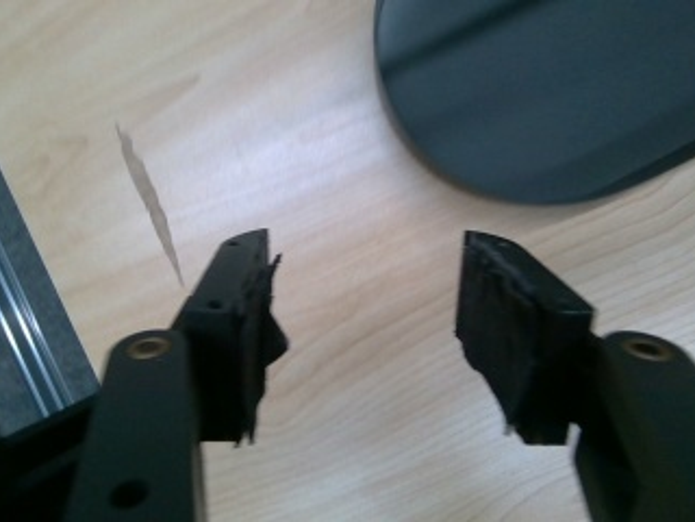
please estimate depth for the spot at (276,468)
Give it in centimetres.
25.2 cm
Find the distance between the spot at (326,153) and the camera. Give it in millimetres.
238 mm
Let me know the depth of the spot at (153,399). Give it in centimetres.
6.0 cm
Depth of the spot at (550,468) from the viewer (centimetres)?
24.2 cm
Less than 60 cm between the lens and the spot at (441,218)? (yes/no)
Yes
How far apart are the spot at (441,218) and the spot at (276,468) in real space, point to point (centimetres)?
15.8 cm
